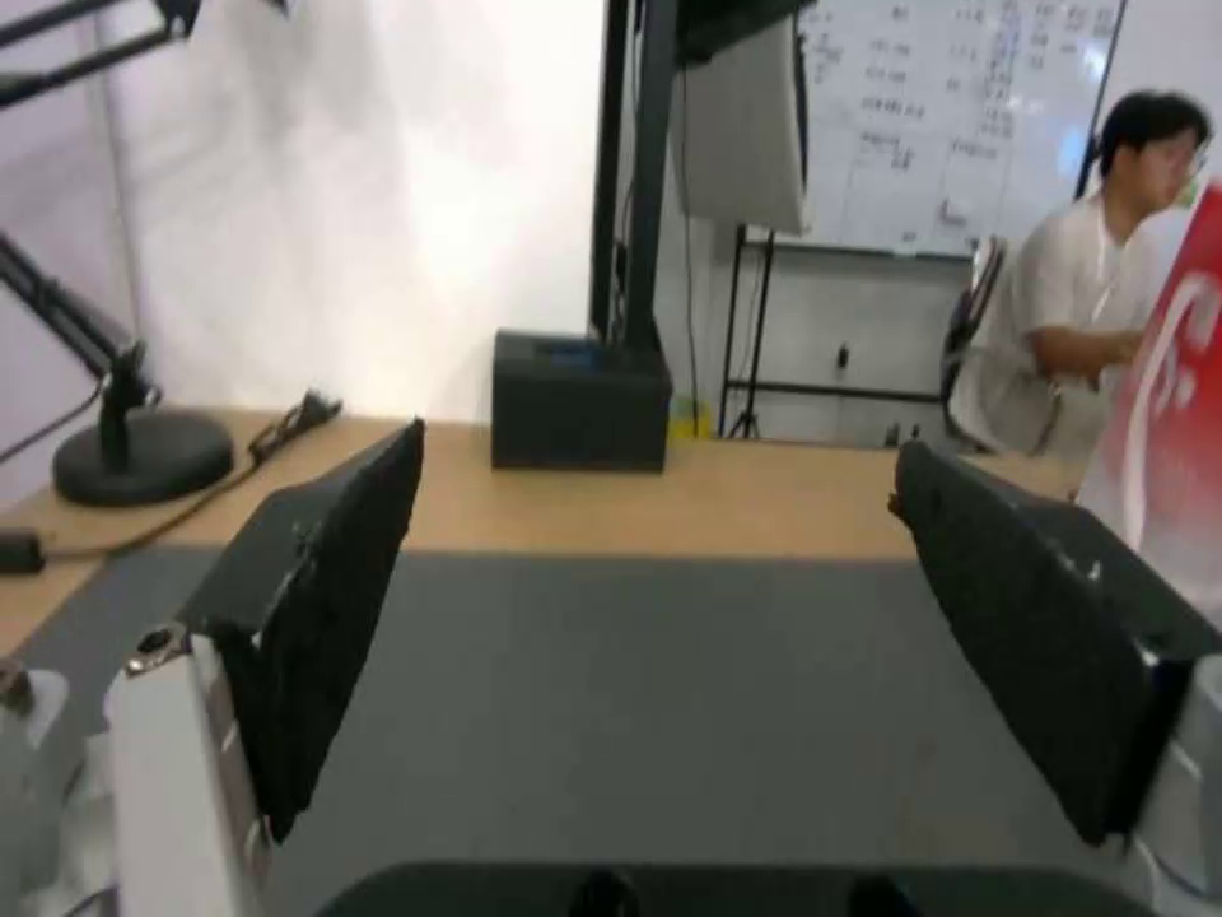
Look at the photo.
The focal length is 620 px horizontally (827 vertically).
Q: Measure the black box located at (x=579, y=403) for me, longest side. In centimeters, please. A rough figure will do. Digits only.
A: 19
